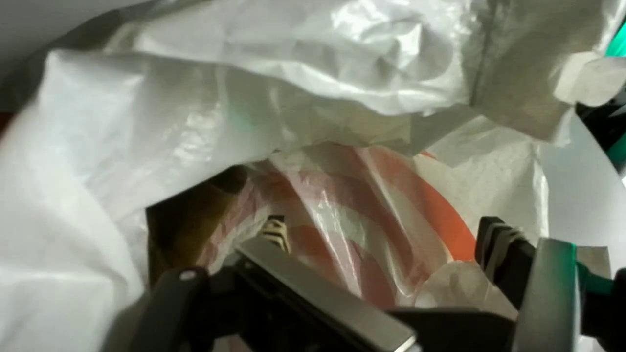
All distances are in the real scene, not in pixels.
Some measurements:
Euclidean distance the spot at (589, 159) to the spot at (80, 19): 420 millimeters.
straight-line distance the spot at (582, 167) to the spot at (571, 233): 57 millimeters.
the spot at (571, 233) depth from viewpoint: 292 millimeters.
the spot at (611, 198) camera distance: 300 millimeters.
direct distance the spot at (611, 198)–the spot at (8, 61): 484 millimeters.
